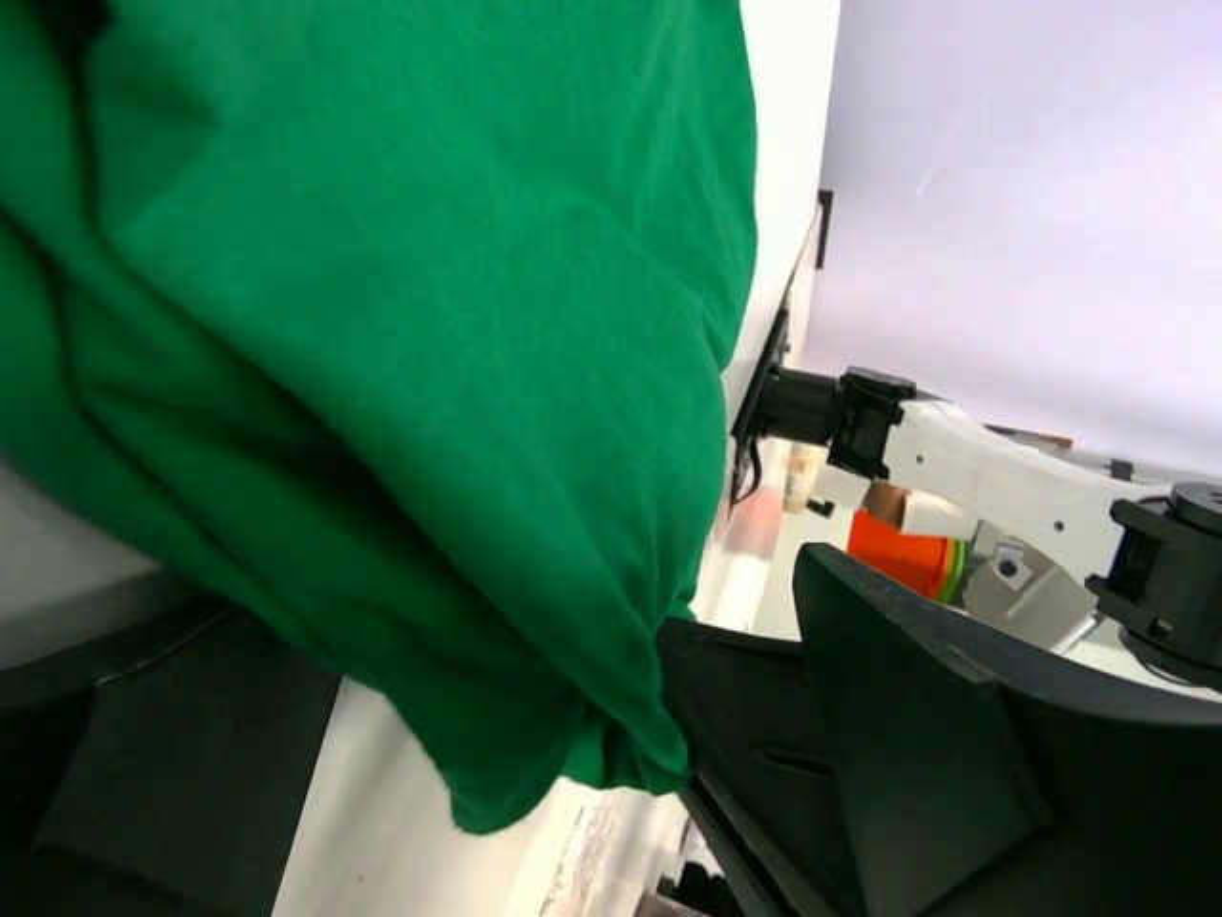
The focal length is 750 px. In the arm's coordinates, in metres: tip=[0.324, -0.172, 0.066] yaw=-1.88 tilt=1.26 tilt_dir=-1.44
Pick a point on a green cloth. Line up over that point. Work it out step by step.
Green cloth: at (375, 281)
Where the gripper would land: (394, 518)
Gap right in the image: about -0.038 m
Gap up in the image: about 0.061 m
Image right, in the arm's axes = (cos(yaw), sin(yaw)) = (cos(-1.88), sin(-1.88)) = (-0.304, -0.953)
Image up, in the arm's axes = (-sin(yaw), cos(yaw)) = (0.953, -0.304)
Move = gap right * image right + gap up * image up = -0.038 * (-0.304, -0.953) + 0.061 * (0.953, -0.304) = (0.070, 0.018) m
Goal = tip + move = (0.324, -0.172) + (0.070, 0.018) = (0.394, -0.154) m
Length of the move = sqrt(0.070^2 + 0.018^2) = 0.072 m
Lined up before the move (within 0.02 m)? 0.072 >= 0.02, so no
